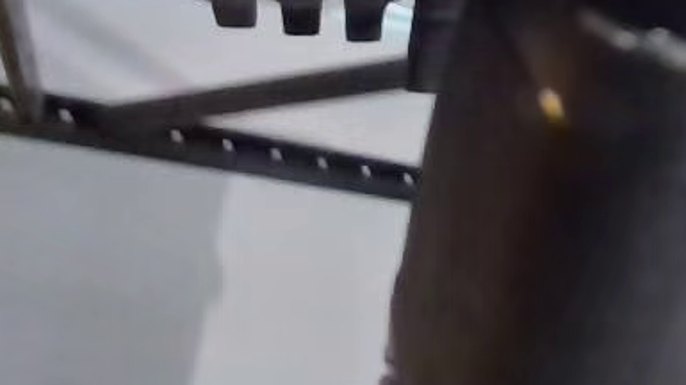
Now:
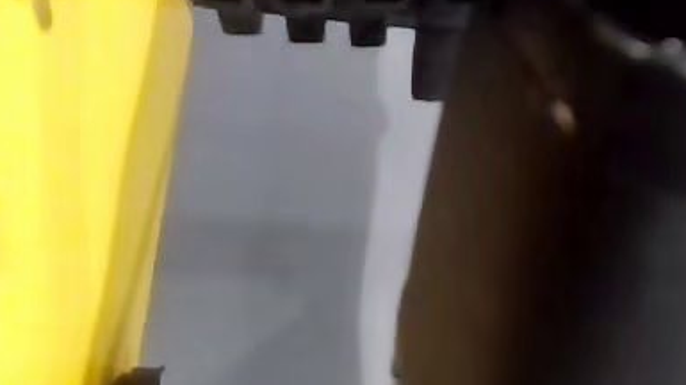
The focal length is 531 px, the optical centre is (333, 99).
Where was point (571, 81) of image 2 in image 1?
on the gripper
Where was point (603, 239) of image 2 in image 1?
on the gripper
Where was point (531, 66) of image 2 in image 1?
on the gripper
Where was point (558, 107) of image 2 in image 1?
on the gripper
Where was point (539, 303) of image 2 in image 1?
on the gripper
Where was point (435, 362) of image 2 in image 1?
on the gripper
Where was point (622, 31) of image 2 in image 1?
on the gripper
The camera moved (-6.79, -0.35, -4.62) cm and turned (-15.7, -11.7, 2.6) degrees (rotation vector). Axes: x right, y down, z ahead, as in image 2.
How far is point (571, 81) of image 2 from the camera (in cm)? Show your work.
Same point in image 1: it moves with the camera, so can't triangulate
Depth ≈ 4.5 cm
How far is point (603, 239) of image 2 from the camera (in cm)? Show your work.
Same point in image 1: it moves with the camera, so can't triangulate
Depth ≈ 4.5 cm
